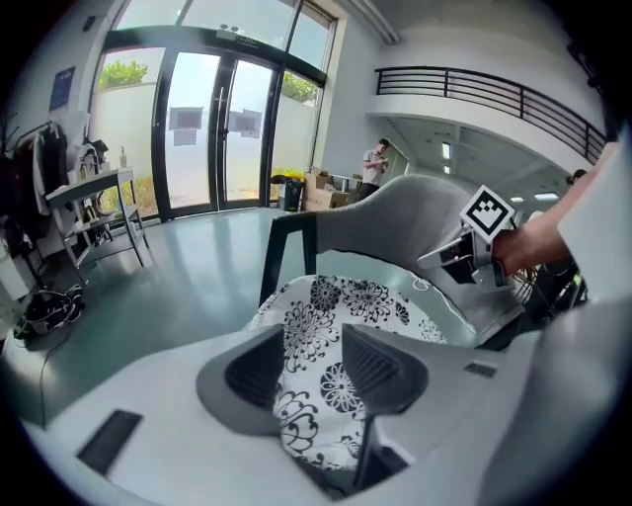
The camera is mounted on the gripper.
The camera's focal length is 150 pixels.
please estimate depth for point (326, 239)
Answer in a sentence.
The distance from the camera to point (326, 239) is 14.4 inches.
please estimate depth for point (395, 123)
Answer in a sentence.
The distance from the camera to point (395, 123) is 116.2 inches.
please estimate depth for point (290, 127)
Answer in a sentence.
The distance from the camera to point (290, 127) is 81.5 inches.
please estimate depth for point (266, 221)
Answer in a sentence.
The distance from the camera to point (266, 221) is 76.6 inches.
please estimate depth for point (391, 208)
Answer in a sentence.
The distance from the camera to point (391, 208) is 14.5 inches.
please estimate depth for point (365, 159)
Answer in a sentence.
The distance from the camera to point (365, 159) is 87.0 inches.
